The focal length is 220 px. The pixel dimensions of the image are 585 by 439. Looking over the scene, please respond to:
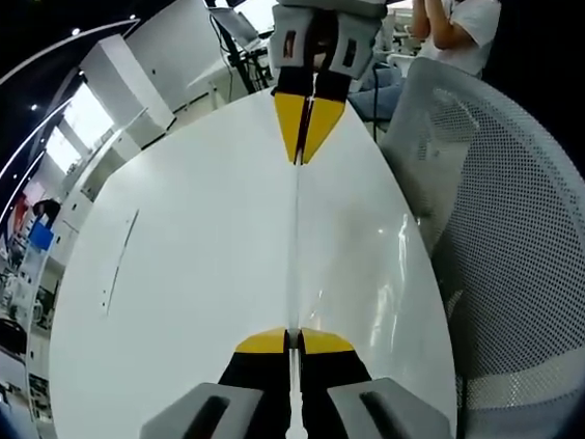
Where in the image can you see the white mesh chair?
[532, 247]

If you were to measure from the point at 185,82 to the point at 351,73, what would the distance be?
15.989 feet

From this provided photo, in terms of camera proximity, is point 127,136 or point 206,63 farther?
point 206,63

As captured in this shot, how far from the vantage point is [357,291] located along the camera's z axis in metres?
0.220

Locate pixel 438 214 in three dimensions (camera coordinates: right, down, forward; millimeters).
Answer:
(183, -8, 234)

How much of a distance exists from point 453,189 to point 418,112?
0.115 metres

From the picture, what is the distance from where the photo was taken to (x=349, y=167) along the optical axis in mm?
328

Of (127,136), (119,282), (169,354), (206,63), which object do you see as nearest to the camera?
(169,354)

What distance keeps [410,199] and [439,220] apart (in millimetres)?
62

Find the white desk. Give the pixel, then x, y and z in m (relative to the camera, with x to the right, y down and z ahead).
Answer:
[179, 289], at (-0.174, 0.106, 0.298)

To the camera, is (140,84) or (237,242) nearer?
(237,242)

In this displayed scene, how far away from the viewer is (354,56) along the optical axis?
13.4 centimetres

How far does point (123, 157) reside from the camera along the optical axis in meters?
2.111

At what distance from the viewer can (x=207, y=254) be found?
319 mm

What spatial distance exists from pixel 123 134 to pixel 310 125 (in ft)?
10.679

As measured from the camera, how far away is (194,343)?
238 mm

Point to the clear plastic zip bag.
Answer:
(351, 257)

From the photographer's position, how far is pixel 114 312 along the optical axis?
1.029ft

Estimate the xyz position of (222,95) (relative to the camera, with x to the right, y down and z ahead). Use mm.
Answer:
(-804, -1441, 2185)

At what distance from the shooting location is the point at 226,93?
2.146 meters
